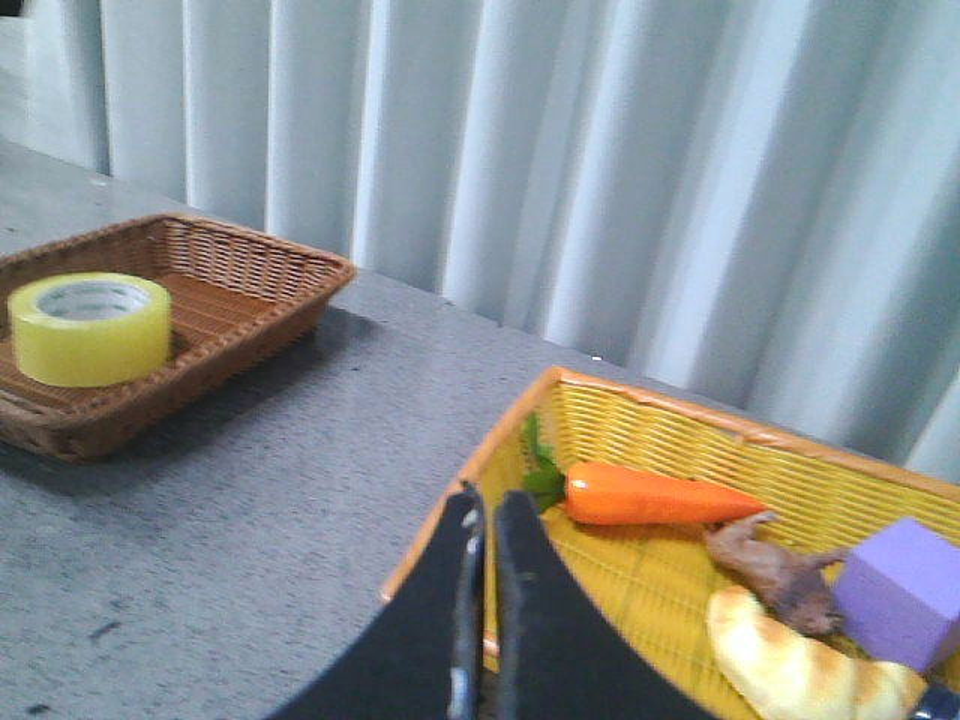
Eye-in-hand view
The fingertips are 25.2 cm off the tabletop.
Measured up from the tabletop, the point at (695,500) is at 3.8 cm.
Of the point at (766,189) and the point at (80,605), the point at (766,189) is higher.
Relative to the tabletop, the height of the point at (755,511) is 3.3 cm.
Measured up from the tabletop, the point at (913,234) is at 19.1 cm.
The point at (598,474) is 4.4 cm above the tabletop.
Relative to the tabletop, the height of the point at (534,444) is 4.5 cm.
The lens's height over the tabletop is 33.3 cm.
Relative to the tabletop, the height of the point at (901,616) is 4.8 cm.
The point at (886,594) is 5.4 cm above the tabletop.
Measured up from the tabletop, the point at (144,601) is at 0.0 cm.
